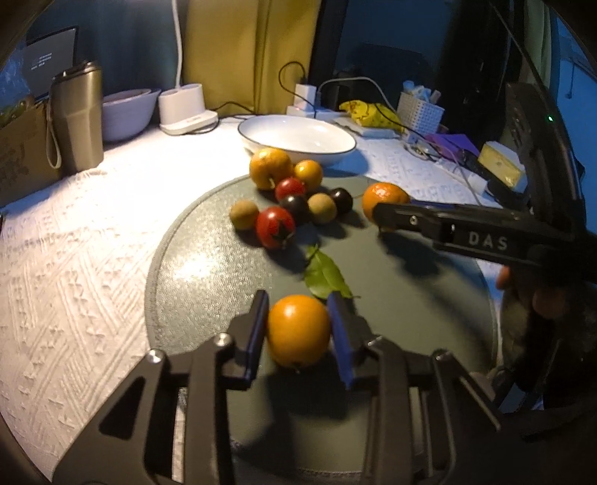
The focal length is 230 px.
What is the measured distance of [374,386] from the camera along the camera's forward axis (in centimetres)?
6.3

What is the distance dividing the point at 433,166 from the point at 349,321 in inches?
17.10

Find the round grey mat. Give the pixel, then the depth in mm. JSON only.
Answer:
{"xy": [209, 275], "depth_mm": 148}

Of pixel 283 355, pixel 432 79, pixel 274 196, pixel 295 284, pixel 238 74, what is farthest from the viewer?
pixel 432 79

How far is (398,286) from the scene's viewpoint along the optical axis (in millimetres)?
165

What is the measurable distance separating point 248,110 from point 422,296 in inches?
19.33

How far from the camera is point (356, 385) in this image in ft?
0.211

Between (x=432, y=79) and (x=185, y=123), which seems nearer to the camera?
(x=185, y=123)

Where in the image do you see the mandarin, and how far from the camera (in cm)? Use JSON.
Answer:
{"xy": [384, 197], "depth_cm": 16.8}

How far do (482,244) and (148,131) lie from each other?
0.500 metres

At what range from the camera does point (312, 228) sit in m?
0.199

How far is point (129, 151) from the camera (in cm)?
27.0

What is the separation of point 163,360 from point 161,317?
0.224 ft

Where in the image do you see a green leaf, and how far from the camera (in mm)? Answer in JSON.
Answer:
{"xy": [325, 277], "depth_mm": 159}

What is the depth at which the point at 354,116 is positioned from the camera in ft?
1.407

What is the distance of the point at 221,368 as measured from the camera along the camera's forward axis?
6.7 cm

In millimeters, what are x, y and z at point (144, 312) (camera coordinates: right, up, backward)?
(-98, -46, -119)

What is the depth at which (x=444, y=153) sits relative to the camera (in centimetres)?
39.7

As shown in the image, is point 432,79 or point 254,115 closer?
point 254,115

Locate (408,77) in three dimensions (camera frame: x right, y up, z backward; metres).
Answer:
(0.390, 0.570, -0.571)
